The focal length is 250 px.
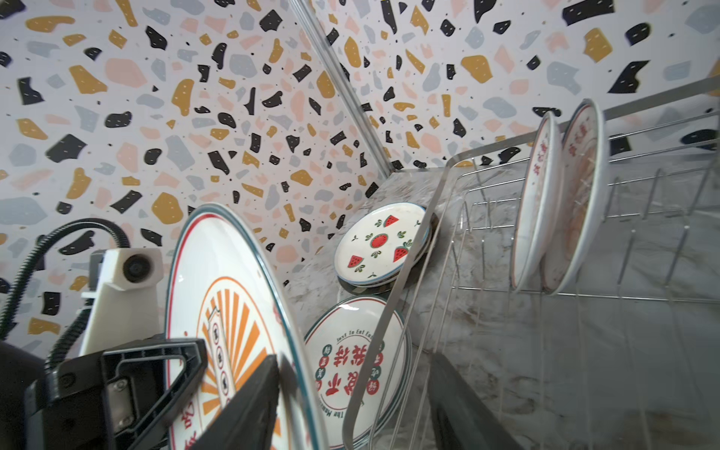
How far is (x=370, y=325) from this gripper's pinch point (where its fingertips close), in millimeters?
301

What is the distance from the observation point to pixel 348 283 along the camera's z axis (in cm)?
46.9

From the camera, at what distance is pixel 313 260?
2.197ft

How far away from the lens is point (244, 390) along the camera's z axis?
2.92 inches

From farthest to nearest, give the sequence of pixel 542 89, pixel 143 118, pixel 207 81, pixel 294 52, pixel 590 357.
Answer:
1. pixel 294 52
2. pixel 207 81
3. pixel 143 118
4. pixel 542 89
5. pixel 590 357

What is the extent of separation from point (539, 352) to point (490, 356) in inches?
1.84

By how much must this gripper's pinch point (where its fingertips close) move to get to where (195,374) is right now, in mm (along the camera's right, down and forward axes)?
(-95, 35, 58)

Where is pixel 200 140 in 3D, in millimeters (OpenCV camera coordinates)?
(-360, -182, 589)

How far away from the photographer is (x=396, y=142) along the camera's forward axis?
0.75m

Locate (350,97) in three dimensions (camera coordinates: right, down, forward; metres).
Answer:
(-0.012, -0.346, 0.739)

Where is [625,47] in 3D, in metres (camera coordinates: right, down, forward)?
(0.355, -0.216, 0.330)

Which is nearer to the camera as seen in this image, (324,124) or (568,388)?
(568,388)

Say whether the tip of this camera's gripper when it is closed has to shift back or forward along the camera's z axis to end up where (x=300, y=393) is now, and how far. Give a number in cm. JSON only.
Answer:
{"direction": "back", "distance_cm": 2.7}

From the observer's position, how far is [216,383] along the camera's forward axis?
0.469ft

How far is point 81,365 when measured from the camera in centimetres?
16.1

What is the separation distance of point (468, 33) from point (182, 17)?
1.949 feet

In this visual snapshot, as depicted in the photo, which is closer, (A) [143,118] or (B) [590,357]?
(B) [590,357]

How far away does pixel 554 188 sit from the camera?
0.654ft

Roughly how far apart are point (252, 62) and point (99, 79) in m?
0.30

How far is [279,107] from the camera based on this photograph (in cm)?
66.7

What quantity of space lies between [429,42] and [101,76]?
65.0cm

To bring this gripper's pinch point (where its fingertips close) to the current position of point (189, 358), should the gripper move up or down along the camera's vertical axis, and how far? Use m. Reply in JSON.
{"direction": "down", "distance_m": 0.029}

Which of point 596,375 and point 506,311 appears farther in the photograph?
point 506,311

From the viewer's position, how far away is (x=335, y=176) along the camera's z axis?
770 mm

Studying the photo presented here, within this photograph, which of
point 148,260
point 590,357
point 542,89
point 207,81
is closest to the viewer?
point 148,260

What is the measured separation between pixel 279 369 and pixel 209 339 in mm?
85

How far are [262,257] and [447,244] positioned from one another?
0.41 meters
